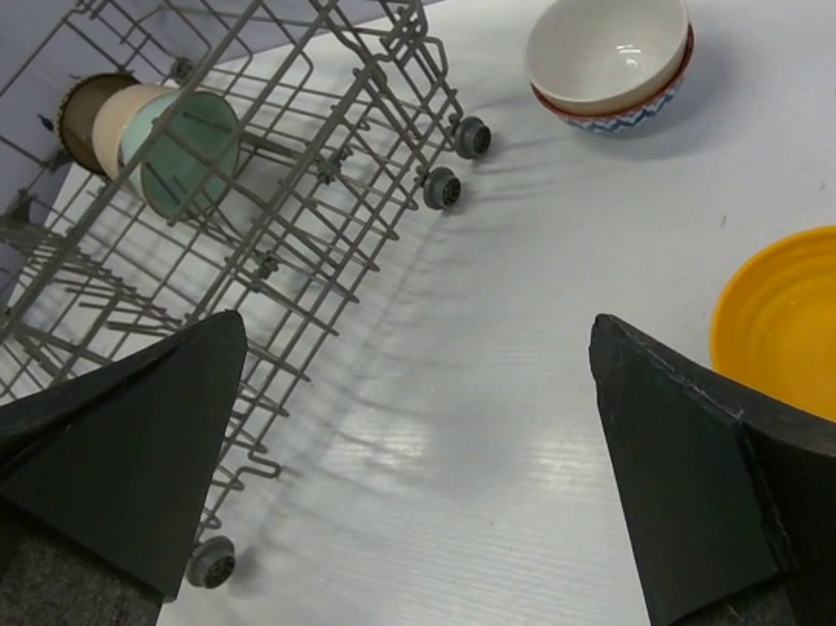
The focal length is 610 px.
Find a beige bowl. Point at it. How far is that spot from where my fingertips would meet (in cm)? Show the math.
Where the fingertips would meet: pixel (412, 328), depth ≈ 14.9 cm
Beige bowl: pixel (111, 121), depth ≈ 54.9 cm
Forward = object depth - fingertip depth = 54.9 - 14.9 = 40.0 cm
Right of the fingertips ≈ -28.9 cm
Down from the fingertips ≈ -13.9 cm
Distance = sqrt(forward^2 + right^2 + down^2) = sqrt(40.0^2 + (-28.9)^2 + (-13.9)^2) = 51.3 cm
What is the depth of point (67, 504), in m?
0.080
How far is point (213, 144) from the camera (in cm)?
56.2
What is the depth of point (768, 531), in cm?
6.7
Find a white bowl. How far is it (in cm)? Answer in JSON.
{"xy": [605, 47], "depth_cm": 47.4}
